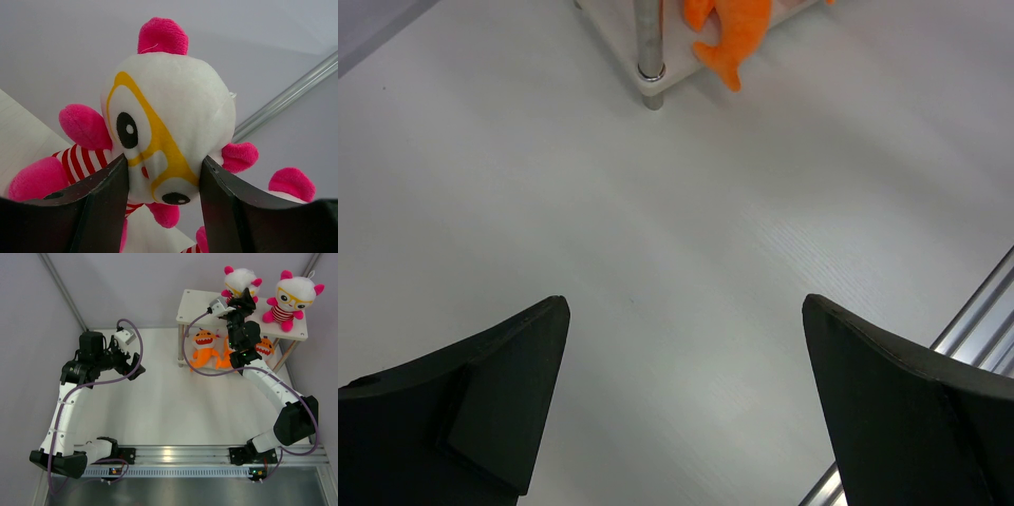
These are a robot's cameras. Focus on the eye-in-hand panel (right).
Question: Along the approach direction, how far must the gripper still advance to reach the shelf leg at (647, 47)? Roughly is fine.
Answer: 12 inches.

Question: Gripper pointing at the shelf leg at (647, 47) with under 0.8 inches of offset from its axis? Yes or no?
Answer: No.

